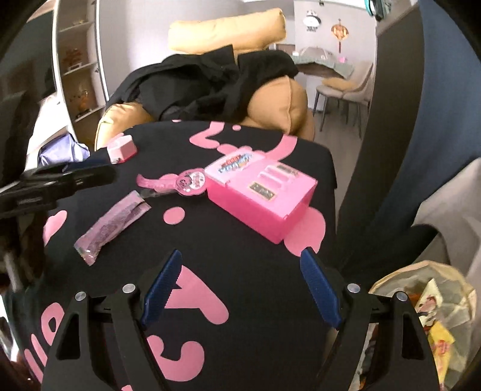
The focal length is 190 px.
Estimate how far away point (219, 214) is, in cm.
21.8
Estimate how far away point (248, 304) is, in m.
0.143
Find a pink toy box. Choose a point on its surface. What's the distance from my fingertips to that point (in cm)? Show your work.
Where the fingertips would meet: pixel (242, 254), depth ≈ 12.9 cm
Pink toy box: pixel (263, 192), depth ≈ 17.6 cm
Ahead = object depth - fingertip depth = 17.6 - 12.9 = 4.7 cm
Right of the fingertips ≈ 2.0 cm
Down from the fingertips ≈ -4.7 cm
Distance = √(ahead² + right² + down²) = √(4.7² + 2.0² + (-4.7)²) = 6.9 cm
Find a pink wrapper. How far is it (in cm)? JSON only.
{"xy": [131, 208], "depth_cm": 20.5}
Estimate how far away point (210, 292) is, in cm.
15.1
